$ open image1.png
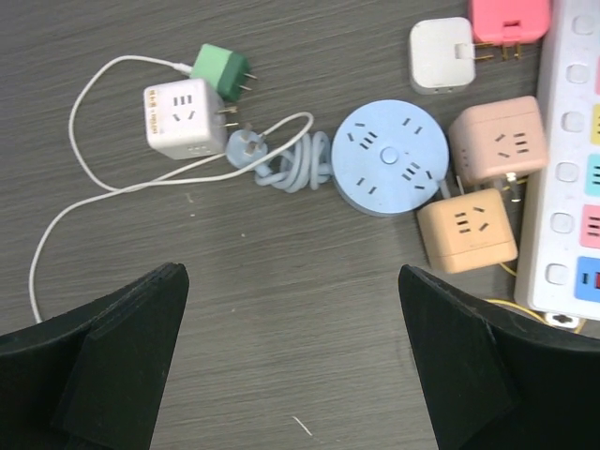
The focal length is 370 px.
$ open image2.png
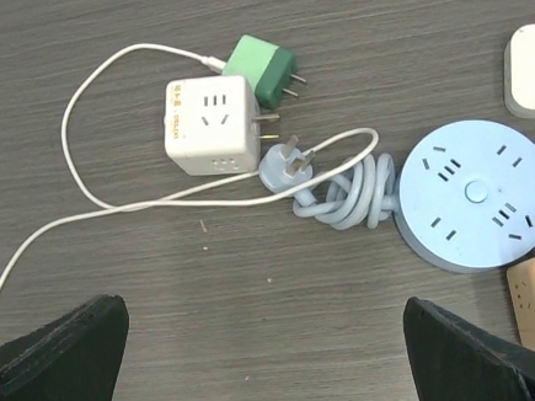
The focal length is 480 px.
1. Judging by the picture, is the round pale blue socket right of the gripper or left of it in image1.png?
Right.
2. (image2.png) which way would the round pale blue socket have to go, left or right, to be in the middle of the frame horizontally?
Left.
